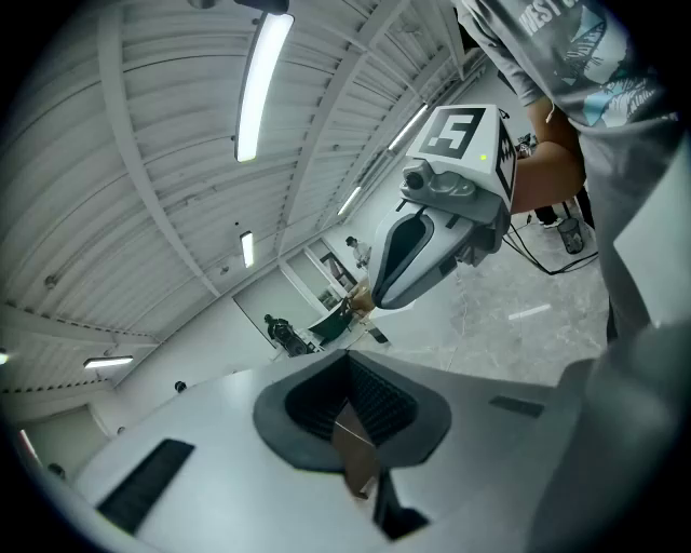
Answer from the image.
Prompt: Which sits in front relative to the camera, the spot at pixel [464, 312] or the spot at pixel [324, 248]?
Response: That's the spot at pixel [464, 312].

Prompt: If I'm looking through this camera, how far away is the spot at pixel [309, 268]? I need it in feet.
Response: It's 15.6 feet away.

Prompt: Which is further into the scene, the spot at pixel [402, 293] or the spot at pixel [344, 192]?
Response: The spot at pixel [344, 192], it's more distant.

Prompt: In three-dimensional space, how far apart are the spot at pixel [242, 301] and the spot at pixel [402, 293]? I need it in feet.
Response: roughly 14.1 feet

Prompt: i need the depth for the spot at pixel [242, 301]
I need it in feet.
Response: I'd say 11.6 feet.

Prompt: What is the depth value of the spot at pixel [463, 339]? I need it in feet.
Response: Estimated at 4.1 feet.

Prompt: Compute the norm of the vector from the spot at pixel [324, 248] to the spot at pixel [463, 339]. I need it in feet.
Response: Best guess: 14.5 feet.

